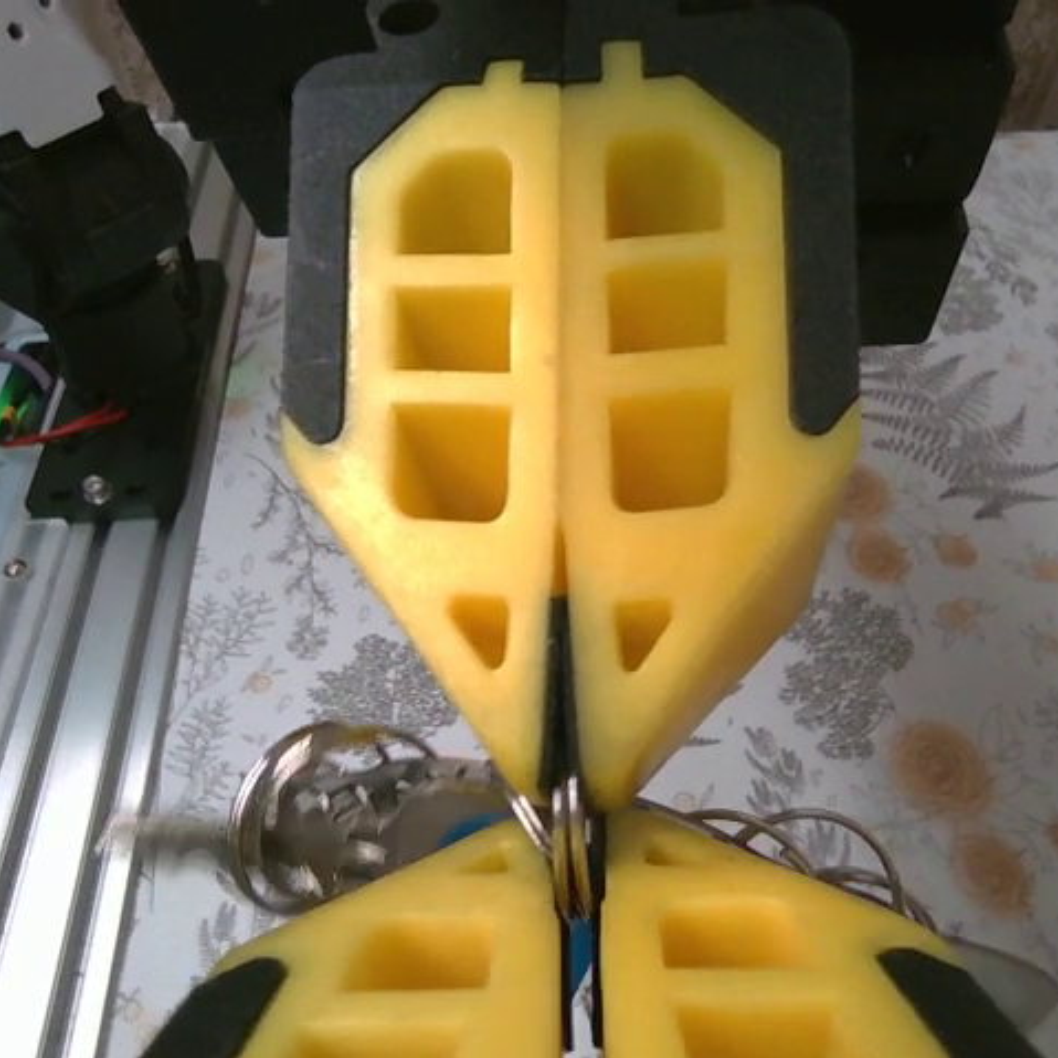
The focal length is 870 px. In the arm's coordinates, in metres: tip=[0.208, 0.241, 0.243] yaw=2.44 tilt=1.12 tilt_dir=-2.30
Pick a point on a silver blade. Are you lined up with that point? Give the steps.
Silver blade: at (1019, 988)
Where the gripper would land if lowered straight down: (578, 858)
Gap right in the image ≈ 0.165 m
Gap up in the image ≈ 0.029 m, after correcting for the viewing angle (in raw pixels, the point is below the landing spot)
Image right, in the arm's axes = (cos(yaw), sin(yaw)) = (cos(2.44), sin(2.44)) = (-0.764, 0.645)
Image up, in the arm's axes = (-sin(yaw), cos(yaw)) = (-0.645, -0.764)
Move = gap right * image right + gap up * image up = 0.165 * (-0.764, 0.645) + 0.029 * (-0.645, -0.764) = (-0.145, 0.084) m
Goal = tip + move = (0.208, 0.241) + (-0.145, 0.084) = (0.063, 0.325) m
Length of the move = sqrt((-0.145)^2 + 0.084^2) = 0.168 m
Lined up (within 0.02 m)? 0.168 >= 0.02, so no
